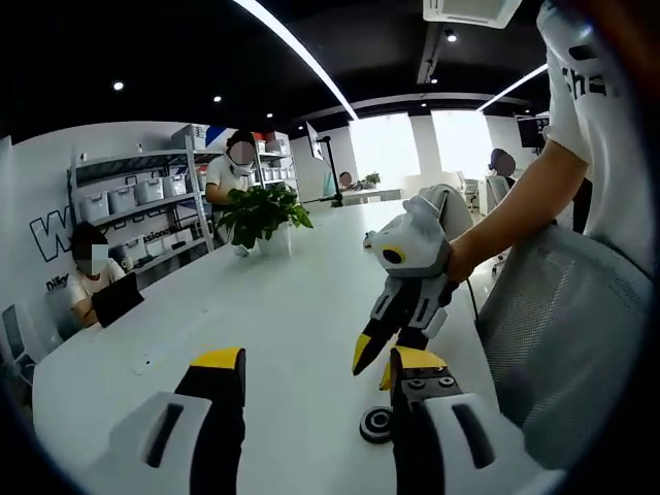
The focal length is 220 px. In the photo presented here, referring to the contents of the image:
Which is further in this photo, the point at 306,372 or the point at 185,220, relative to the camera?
the point at 185,220

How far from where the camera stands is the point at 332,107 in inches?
171.47

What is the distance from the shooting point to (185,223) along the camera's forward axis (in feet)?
8.180

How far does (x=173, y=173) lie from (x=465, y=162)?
20.898ft

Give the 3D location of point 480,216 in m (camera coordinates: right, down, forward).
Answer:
(3.397, -0.776, 3.881)

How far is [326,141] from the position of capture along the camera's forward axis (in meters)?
2.031

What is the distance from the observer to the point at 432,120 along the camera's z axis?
14.916ft

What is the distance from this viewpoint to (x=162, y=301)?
1.933 feet

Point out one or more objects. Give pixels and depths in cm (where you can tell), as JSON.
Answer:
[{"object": "wheel", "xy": [376, 422], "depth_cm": 16.6}, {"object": "grey mesh chair", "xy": [557, 339]}]

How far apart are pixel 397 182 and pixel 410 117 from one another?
75.19 inches

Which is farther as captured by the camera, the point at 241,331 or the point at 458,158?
the point at 458,158

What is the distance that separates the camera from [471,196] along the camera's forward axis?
4174 millimetres

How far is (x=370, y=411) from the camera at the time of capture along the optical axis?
18.1cm

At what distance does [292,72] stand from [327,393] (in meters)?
4.311

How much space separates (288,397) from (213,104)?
425.0 centimetres

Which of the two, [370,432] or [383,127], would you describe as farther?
[383,127]

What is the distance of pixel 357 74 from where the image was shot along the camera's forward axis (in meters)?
3.368

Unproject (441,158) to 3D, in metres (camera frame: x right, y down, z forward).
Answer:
(3.058, -2.449, 4.778)
